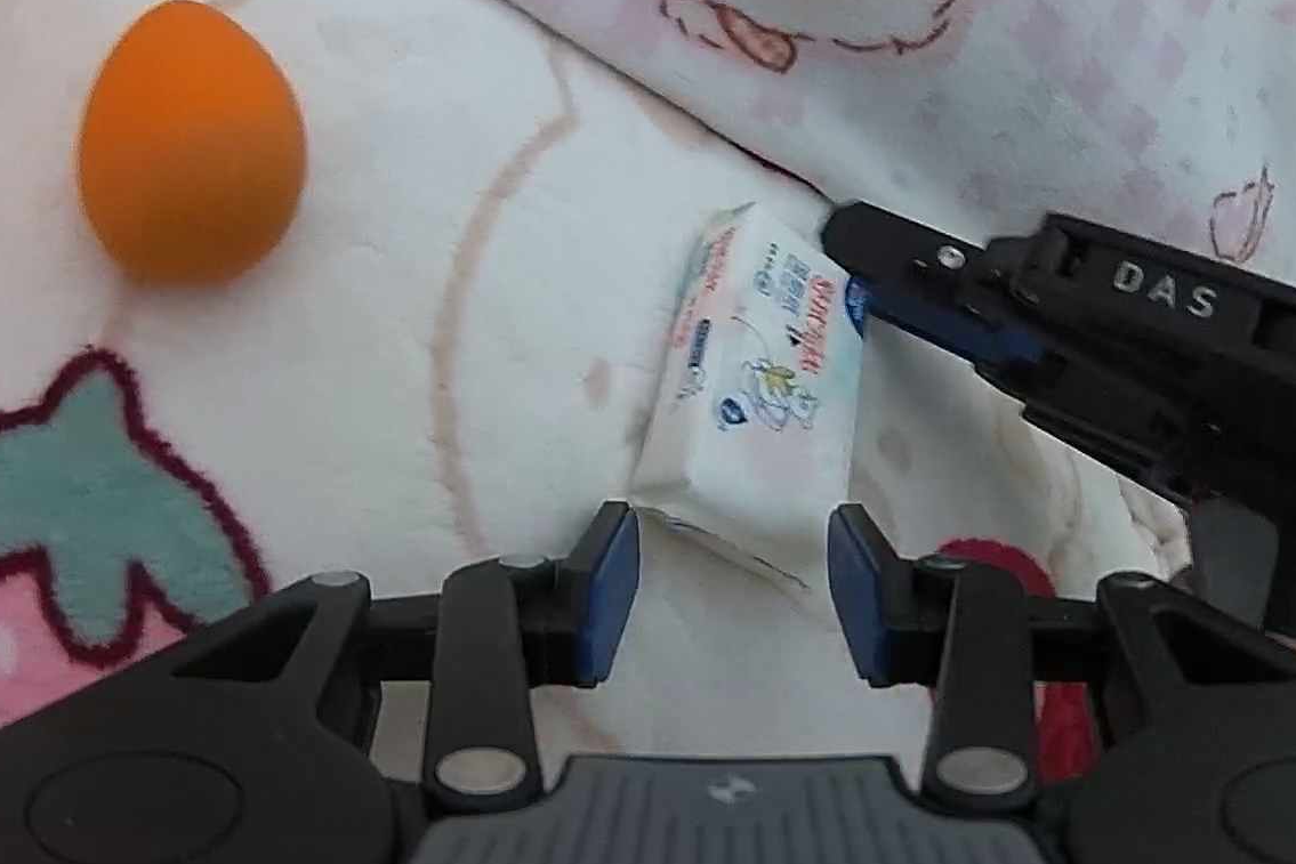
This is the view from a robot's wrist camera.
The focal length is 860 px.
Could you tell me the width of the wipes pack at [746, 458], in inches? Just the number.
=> 1.8
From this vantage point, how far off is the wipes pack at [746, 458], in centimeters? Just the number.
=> 17.1
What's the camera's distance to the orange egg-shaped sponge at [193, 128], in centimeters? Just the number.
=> 10.7
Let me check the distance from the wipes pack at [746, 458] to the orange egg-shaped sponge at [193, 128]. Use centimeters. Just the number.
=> 11.9
